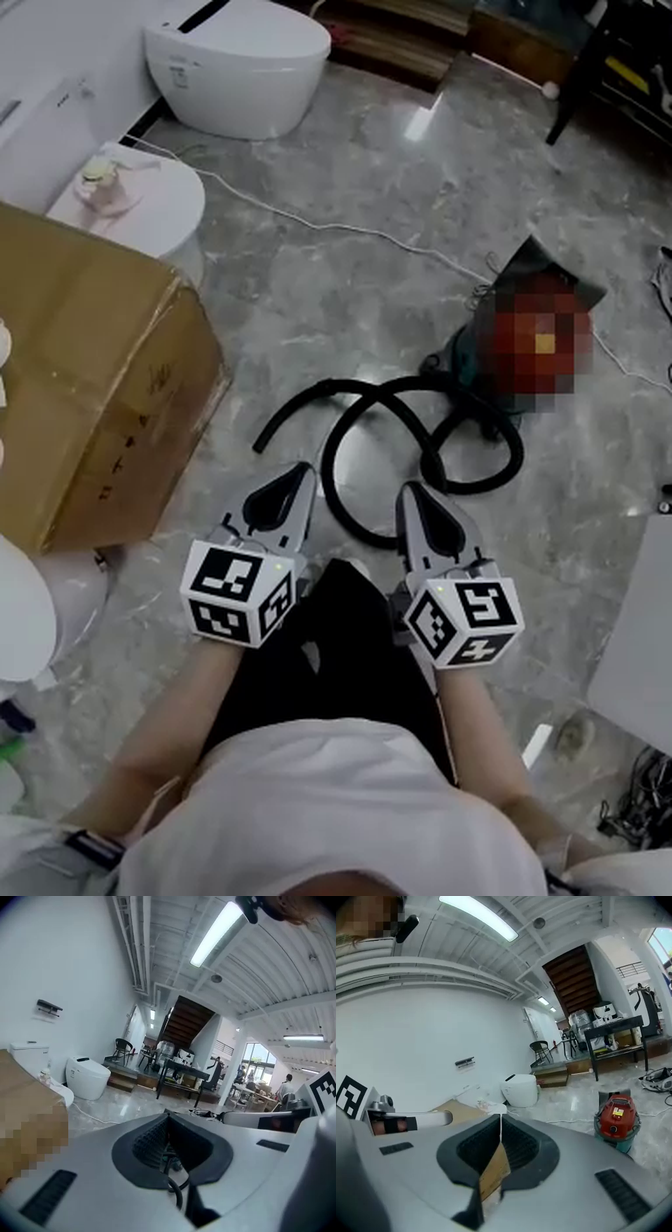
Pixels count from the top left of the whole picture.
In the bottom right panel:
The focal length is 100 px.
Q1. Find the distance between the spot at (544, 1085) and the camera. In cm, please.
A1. Roughly 194.8 cm from the viewpoint.

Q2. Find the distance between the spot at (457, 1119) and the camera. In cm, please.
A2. Roughly 59.2 cm from the viewpoint.

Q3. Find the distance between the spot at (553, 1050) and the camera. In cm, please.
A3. Roughly 461.2 cm from the viewpoint.

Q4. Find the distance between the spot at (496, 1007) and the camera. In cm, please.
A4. Roughly 229.7 cm from the viewpoint.

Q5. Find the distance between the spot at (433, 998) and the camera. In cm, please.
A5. Roughly 124.1 cm from the viewpoint.

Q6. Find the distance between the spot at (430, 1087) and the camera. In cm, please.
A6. Roughly 103.4 cm from the viewpoint.

